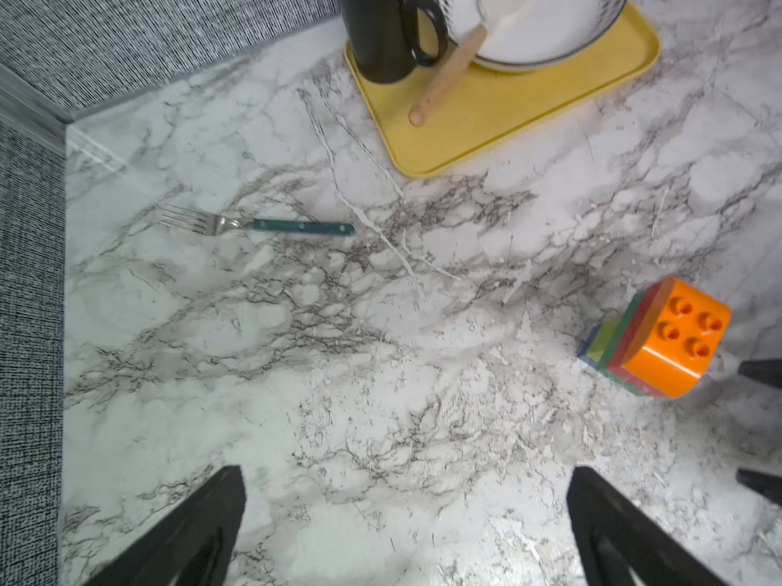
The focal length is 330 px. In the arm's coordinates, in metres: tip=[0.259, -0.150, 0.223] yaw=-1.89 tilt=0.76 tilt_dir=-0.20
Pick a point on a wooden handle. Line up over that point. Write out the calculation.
Wooden handle: pixel (454, 68)
Where the gripper would land: (426, 423)
Gap right in the picture ≈ 0.037 m
Gap up in the picture ≈ 0.303 m
Picture right, in the arm's axes = (cos(yaw), sin(yaw)) = (cos(-1.89), sin(-1.89)) = (-0.314, -0.949)
Picture up, in the arm's axes = (-sin(yaw), cos(yaw)) = (0.949, -0.314)
Move = gap right × picture right + gap up × picture up = 0.037 × (-0.314, -0.949) + 0.303 × (0.949, -0.314) = (0.276, -0.130) m
Goal = tip + move = (0.259, -0.150) + (0.276, -0.130) = (0.535, -0.280) m
Length of the move = √(0.276² + (-0.130)²) = 0.305 m
Lined up before the move (within 0.02 m)? 0.305 ≥ 0.02, so no
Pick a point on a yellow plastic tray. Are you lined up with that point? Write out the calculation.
Yellow plastic tray: pixel (496, 103)
Where the gripper would land: (426, 423)
Gap right in the picture ≈ 0.086 m
Gap up in the picture ≈ 0.308 m
Picture right, in the arm's axes = (cos(yaw), sin(yaw)) = (cos(-1.89), sin(-1.89)) = (-0.314, -0.949)
Picture up, in the arm's axes = (-sin(yaw), cos(yaw)) = (0.949, -0.314)
Move = gap right × picture right + gap up × picture up = 0.086 × (-0.314, -0.949) + 0.308 × (0.949, -0.314) = (0.265, -0.178) m
Goal = tip + move = (0.259, -0.150) + (0.265, -0.178) = (0.524, -0.328) m
Length of the move = √(0.265² + (-0.178)²) = 0.319 m
Lined up (within 0.02 m)? 0.319 ≥ 0.02, so no
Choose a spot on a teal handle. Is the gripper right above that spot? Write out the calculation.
Teal handle: pixel (261, 223)
Where the gripper would land: (426, 423)
Gap right in the picture ≈ -0.172 m
Gap up in the picture ≈ 0.190 m
Picture right, in the arm's axes = (cos(yaw), sin(yaw)) = (cos(-1.89), sin(-1.89)) = (-0.314, -0.949)
Picture up, in the arm's axes = (-sin(yaw), cos(yaw)) = (0.949, -0.314)
Move = gap right × picture right + gap up × picture up = -0.172 × (-0.314, -0.949) + 0.190 × (0.949, -0.314) = (0.234, 0.104) m
Goal = tip + move = (0.259, -0.150) + (0.234, 0.104) = (0.493, -0.046) m
Length of the move = √(0.234² + 0.104²) = 0.256 m
Lined up (within 0.02 m)? 0.256 ≥ 0.02, so no
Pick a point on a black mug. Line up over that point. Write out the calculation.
Black mug: pixel (380, 11)
Where the gripper would land: (426, 423)
Gap right in the picture ≈ -0.030 m
Gap up in the picture ≈ 0.350 m
Picture right, in the arm's axes = (cos(yaw), sin(yaw)) = (cos(-1.89), sin(-1.89)) = (-0.314, -0.949)
Picture up, in the arm's axes = (-sin(yaw), cos(yaw)) = (0.949, -0.314)
Move = gap right × picture right + gap up × picture up = -0.030 × (-0.314, -0.949) + 0.350 × (0.949, -0.314) = (0.342, -0.081) m
Goal = tip + move = (0.259, -0.150) + (0.342, -0.081) = (0.601, -0.231) m
Length of the move = √(0.342² + (-0.081)²) = 0.351 m
Lined up before the move (within 0.02 m)? 0.351 ≥ 0.02, so no
